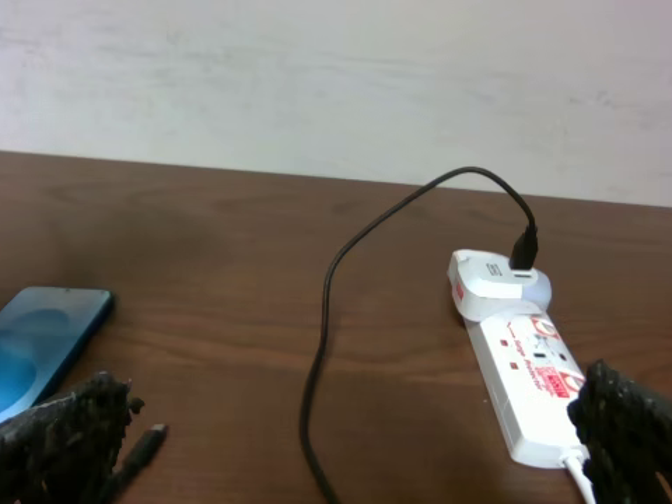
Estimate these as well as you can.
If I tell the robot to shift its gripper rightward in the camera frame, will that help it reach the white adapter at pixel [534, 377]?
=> yes
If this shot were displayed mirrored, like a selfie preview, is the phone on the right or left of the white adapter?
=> right
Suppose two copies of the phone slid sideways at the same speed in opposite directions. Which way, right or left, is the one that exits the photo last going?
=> right
